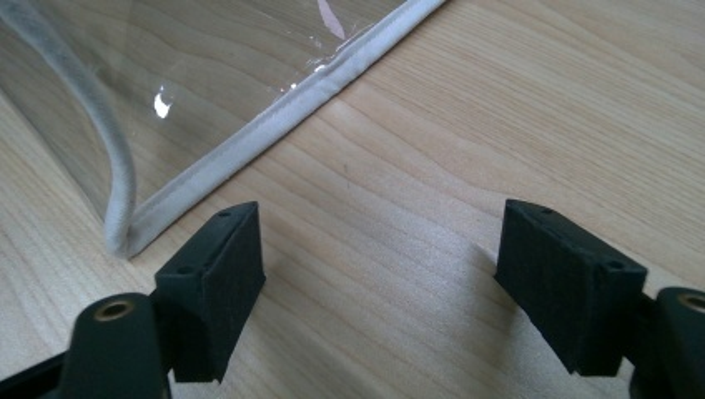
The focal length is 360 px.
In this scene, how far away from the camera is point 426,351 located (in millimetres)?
96

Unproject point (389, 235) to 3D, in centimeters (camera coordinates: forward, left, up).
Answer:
(11.3, -1.2, -1.1)

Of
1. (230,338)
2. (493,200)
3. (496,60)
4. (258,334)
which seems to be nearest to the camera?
(230,338)

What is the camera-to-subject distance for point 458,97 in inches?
5.61

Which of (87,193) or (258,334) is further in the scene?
(87,193)

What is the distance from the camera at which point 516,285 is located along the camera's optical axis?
0.084m

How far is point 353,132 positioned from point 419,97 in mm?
32

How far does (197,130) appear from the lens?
13.4 cm

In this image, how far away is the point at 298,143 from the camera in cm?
13.1

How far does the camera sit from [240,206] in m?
0.086

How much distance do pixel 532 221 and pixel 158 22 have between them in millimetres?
178

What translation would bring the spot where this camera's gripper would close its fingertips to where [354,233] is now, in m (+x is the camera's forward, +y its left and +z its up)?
(0.001, 0.008, -0.004)

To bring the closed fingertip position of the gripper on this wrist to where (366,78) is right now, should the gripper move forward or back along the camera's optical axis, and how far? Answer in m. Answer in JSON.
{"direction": "forward", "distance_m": 0.035}

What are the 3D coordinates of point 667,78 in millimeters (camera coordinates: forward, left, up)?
(148, -130, 50)

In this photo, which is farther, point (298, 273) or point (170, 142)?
point (170, 142)

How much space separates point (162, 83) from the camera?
14.6 cm

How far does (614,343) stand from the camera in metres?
0.063

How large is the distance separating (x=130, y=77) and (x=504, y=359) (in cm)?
17.0

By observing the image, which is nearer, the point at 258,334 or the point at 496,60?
the point at 258,334

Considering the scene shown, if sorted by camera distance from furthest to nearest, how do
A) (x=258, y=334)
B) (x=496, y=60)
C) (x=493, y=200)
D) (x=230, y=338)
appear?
(x=496, y=60), (x=493, y=200), (x=258, y=334), (x=230, y=338)

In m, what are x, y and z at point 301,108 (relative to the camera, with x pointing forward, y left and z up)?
(0.135, 0.019, 0.034)

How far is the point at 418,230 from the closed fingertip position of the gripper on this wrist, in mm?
13

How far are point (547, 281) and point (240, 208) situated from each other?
2.71 inches

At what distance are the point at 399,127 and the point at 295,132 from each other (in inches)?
1.53

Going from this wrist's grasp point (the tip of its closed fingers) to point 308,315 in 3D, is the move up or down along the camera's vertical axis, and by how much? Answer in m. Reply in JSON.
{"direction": "down", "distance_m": 0.026}

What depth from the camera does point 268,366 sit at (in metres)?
0.094

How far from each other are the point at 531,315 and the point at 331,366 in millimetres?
51
